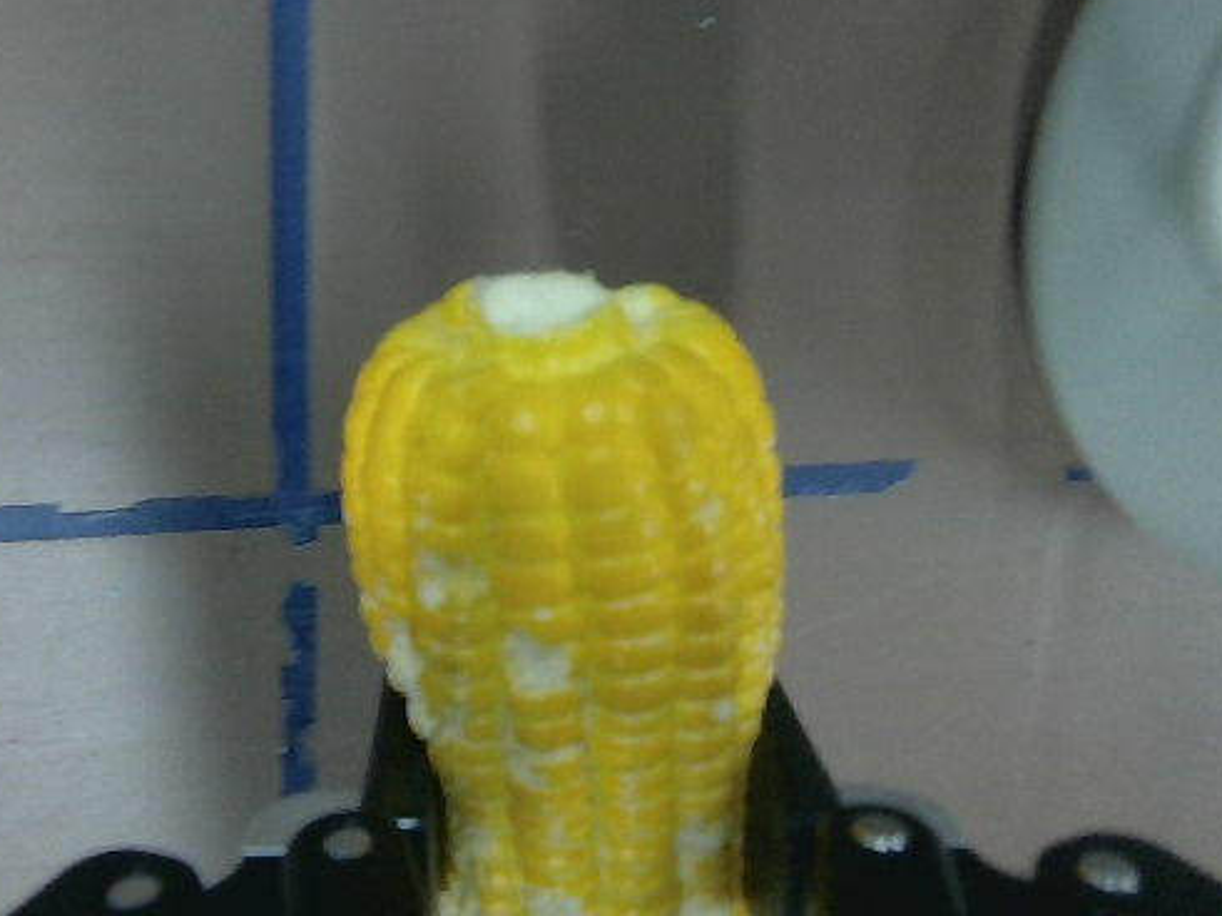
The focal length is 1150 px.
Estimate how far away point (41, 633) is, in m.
0.317
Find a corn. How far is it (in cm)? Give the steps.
Location: (561, 469)
Edges: (362, 594), (780, 594)
Apparent size = 780 - 362 = 418 px
True size: about 4.5 cm
Depth = focal length * true size / apparent size = 1150 * 4.5 / 418 = 12.4 cm
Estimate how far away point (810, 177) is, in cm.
32.4
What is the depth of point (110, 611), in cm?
31.9
